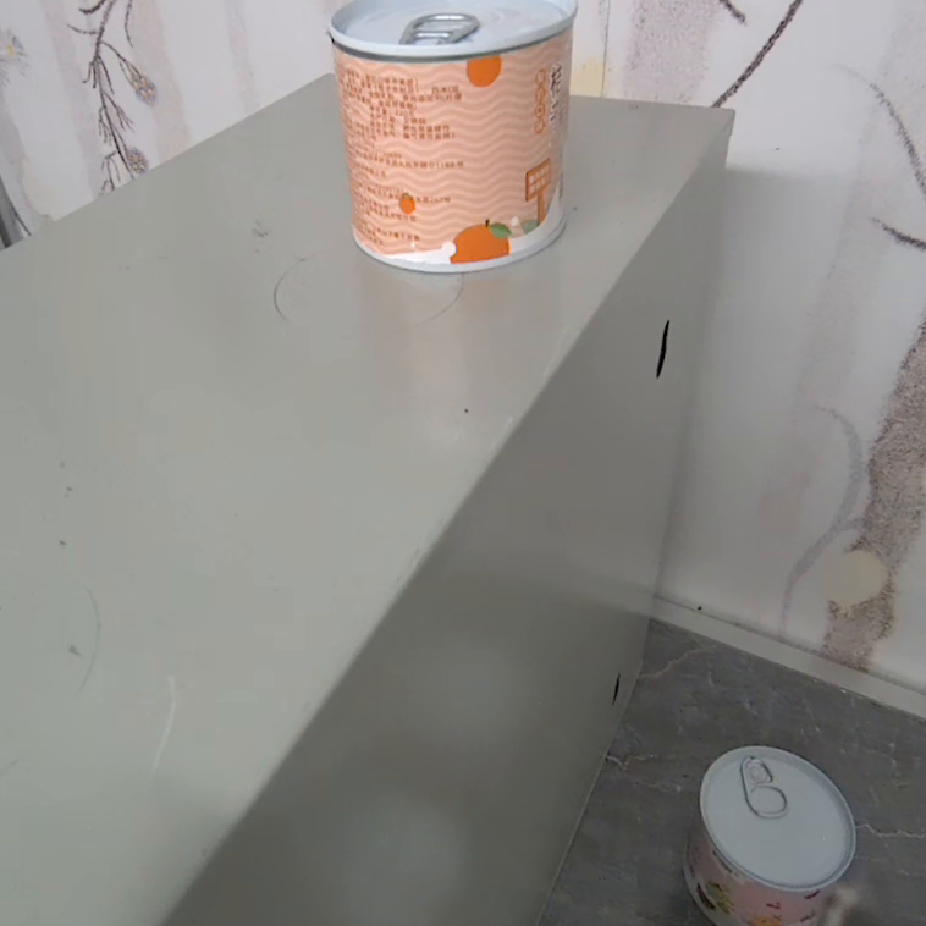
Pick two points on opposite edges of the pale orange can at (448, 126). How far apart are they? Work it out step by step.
Physical size ≈ 6.7 cm
Opposite edges: (345, 139), (566, 112)
Size in pixels = √((566 - 345)² + (139 - 112)²) = 223 px
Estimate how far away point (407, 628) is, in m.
0.175
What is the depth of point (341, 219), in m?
0.302
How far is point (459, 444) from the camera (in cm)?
20.1
